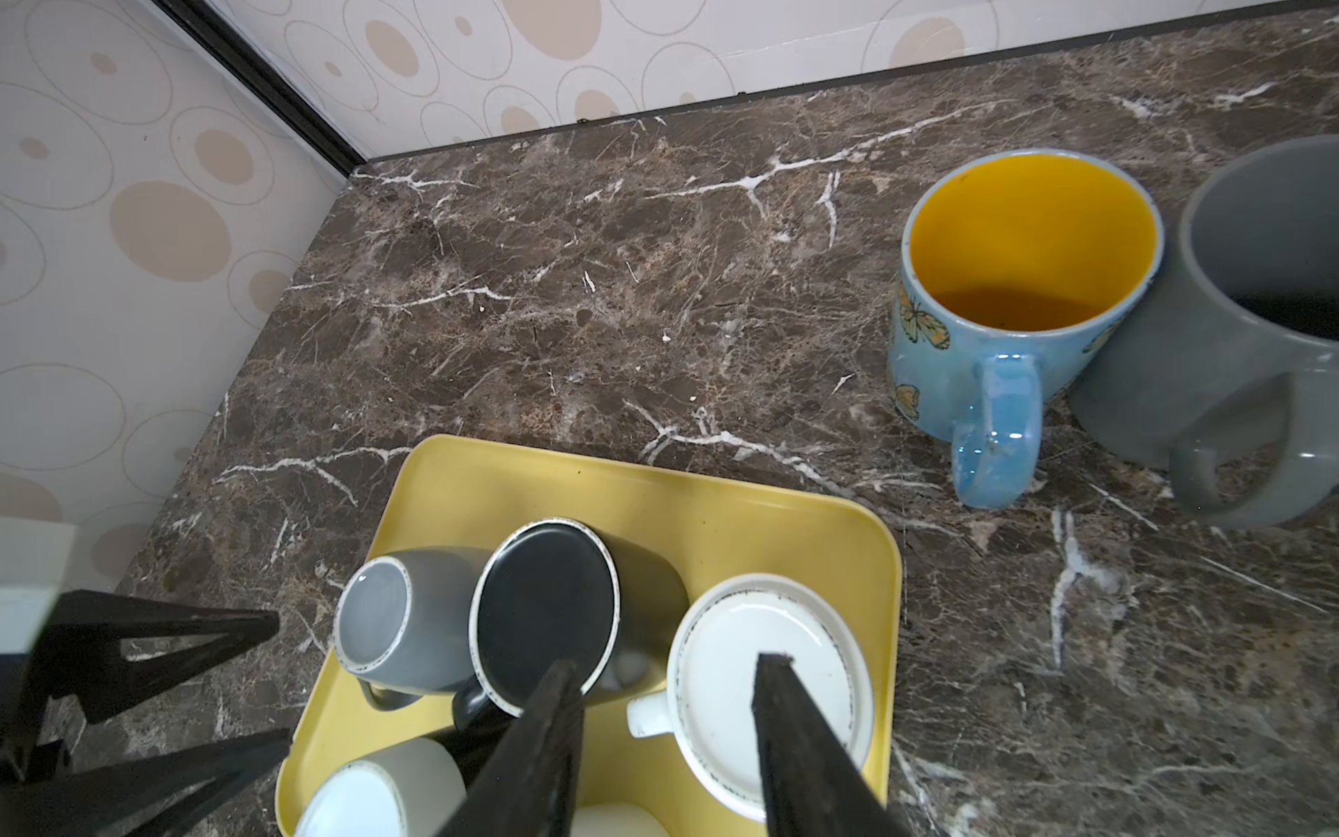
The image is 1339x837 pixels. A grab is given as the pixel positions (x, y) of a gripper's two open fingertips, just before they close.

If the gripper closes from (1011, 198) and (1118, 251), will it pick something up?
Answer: No

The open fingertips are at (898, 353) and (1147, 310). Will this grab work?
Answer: No

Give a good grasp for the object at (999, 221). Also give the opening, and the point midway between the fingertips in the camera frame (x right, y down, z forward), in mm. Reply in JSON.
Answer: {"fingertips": [[882, 287], [1107, 365]], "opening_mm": 90, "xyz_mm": [137, -38, 204]}

